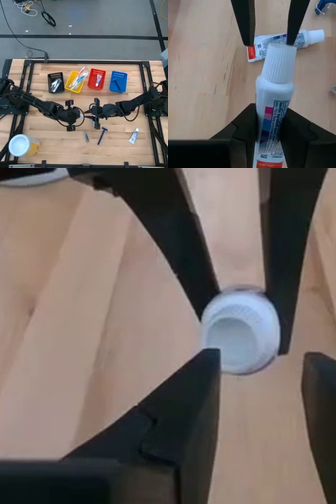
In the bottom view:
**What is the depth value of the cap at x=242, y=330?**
approx. 12.8 centimetres

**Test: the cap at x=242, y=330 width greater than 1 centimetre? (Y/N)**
Y

